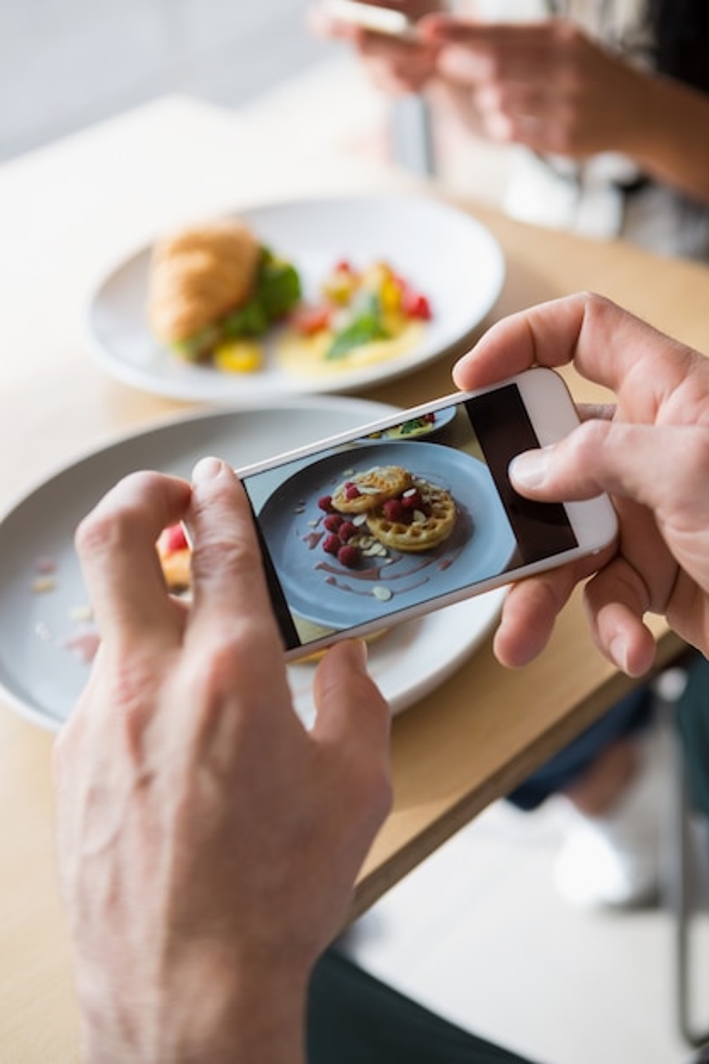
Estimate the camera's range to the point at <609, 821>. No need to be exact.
Roughly 1.4 m.
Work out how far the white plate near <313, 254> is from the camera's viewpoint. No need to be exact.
Roughly 1.2 m.
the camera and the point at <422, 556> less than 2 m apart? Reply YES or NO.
YES.
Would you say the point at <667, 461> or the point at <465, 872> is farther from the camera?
The point at <465, 872>.
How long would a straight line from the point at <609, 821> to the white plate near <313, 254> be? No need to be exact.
Roughly 0.5 m.
